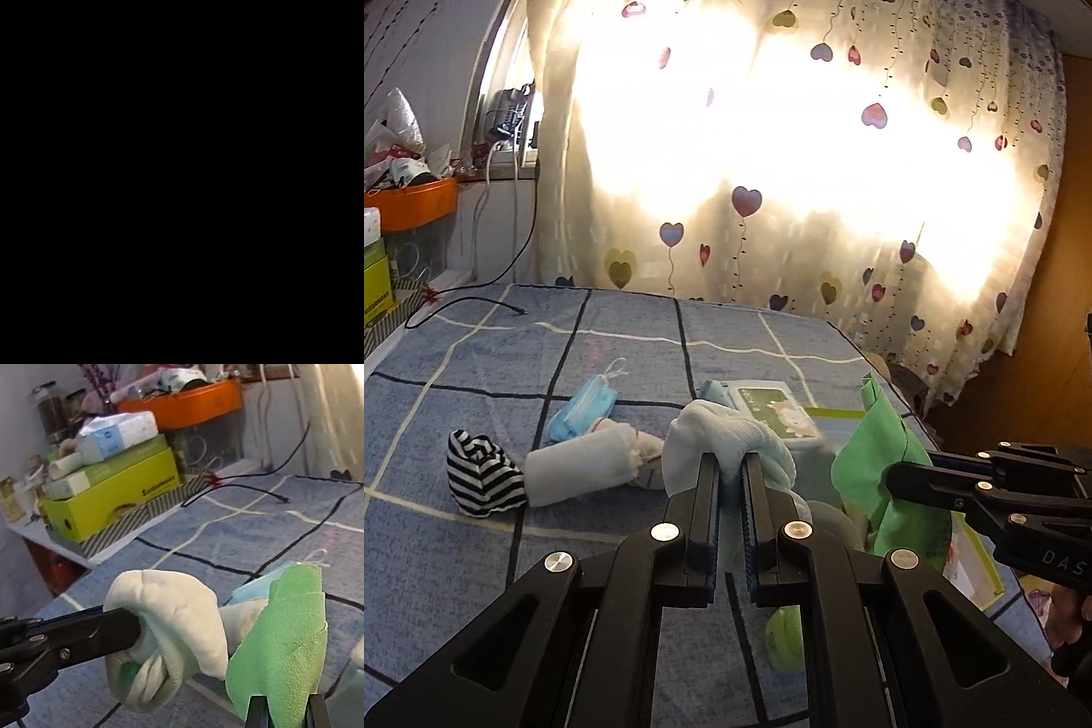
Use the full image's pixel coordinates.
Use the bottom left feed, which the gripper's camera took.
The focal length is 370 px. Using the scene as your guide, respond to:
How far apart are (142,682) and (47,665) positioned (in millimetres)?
47

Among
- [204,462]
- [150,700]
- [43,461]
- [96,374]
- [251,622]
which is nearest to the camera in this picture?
[150,700]

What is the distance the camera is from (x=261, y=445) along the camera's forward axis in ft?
2.892

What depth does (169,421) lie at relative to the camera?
77.3 cm

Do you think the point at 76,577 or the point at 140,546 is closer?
the point at 140,546

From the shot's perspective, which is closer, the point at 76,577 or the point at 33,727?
the point at 33,727

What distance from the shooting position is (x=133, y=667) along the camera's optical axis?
169mm

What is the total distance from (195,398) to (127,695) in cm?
69.4

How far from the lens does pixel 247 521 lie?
0.562 m

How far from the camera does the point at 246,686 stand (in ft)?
0.394

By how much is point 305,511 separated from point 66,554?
470 millimetres

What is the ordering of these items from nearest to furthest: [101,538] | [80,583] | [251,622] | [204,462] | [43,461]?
[251,622], [80,583], [101,538], [204,462], [43,461]

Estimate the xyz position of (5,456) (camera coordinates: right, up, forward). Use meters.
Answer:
(-0.613, 0.320, 1.125)

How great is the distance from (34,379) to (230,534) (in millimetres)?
994

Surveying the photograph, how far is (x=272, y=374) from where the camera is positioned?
75.9 cm

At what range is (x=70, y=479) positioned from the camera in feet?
2.200

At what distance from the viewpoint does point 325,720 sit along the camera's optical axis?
8.9 cm

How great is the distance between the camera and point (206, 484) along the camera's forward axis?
2.585 ft

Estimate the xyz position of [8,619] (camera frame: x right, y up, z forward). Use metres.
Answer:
(-0.097, -0.035, 0.182)

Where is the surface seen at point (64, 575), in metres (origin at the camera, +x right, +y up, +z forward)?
(-0.398, -0.082, 1.184)

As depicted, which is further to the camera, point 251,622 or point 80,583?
point 80,583

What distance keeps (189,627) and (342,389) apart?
0.590 metres

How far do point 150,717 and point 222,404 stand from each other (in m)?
0.695
